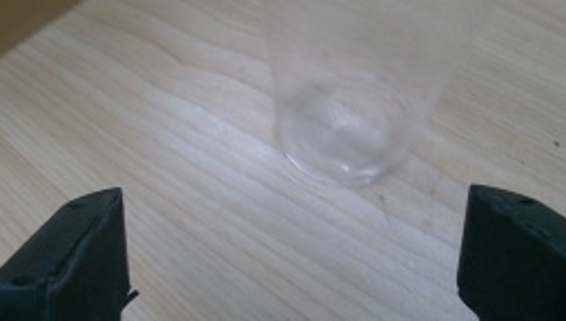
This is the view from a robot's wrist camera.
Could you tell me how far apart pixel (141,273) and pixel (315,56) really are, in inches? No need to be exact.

~3 inches

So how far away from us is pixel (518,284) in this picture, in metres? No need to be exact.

~0.08 metres

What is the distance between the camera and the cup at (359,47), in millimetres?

~109 millimetres

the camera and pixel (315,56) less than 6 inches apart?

Yes

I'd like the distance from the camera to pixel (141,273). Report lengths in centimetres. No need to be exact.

~15 centimetres

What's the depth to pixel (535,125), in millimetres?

~182 millimetres

